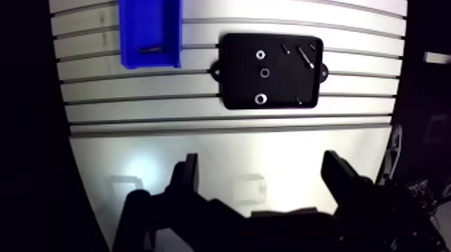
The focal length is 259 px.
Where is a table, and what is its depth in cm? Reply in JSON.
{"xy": [134, 113], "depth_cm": 52.4}
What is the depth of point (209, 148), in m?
0.555
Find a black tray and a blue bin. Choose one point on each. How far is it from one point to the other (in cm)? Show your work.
Black tray: at (235, 87), depth ≈ 50.0 cm
Blue bin: at (148, 27), depth ≈ 44.9 cm
Offset in the image plane ≈ 19.7 cm
Depth offset = 50.0 - 44.9 = 5.1 cm
Distance = √(offset in the image plane² + depth offset²) = √(19.7² + 5.1²) = 20.3 cm
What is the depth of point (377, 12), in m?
0.448
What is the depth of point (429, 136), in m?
1.632
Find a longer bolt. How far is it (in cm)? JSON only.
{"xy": [306, 55], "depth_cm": 47.9}
